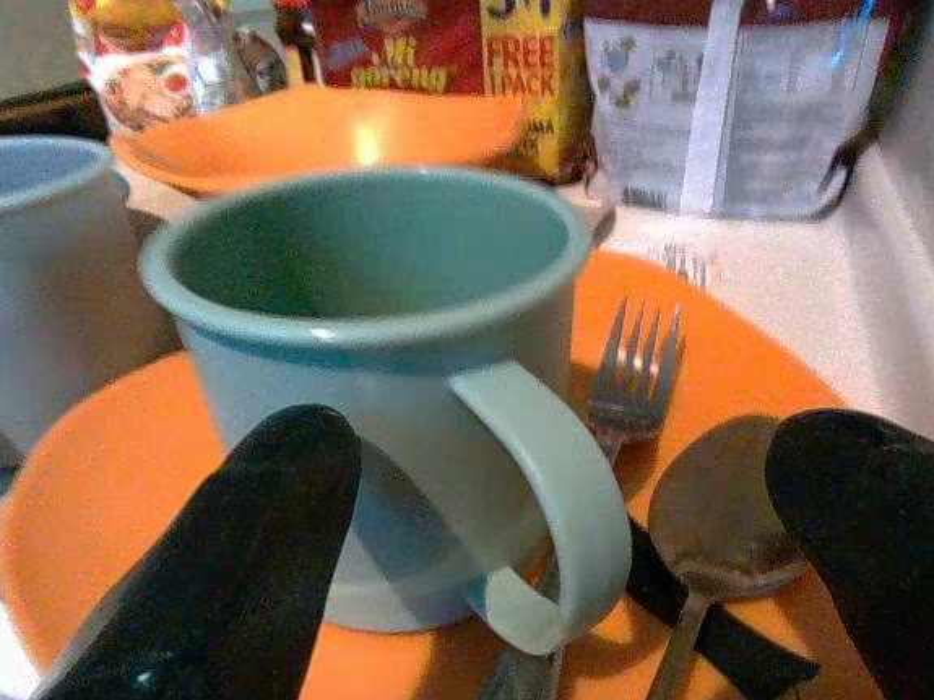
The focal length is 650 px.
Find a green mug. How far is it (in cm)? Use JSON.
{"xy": [380, 374], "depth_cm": 10.0}
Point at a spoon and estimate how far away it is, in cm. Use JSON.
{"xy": [707, 536], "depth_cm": 15.2}
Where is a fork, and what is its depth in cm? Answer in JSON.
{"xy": [626, 380], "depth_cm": 21.1}
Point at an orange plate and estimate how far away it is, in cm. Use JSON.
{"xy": [96, 488], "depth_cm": 16.9}
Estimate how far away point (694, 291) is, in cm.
24.4
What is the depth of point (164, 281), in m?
0.111
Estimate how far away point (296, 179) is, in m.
0.152
